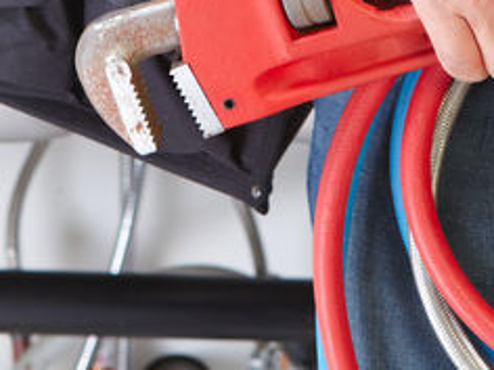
depth of the red-handled tool seen at (x=252, y=38)
0.952 meters, roughly.
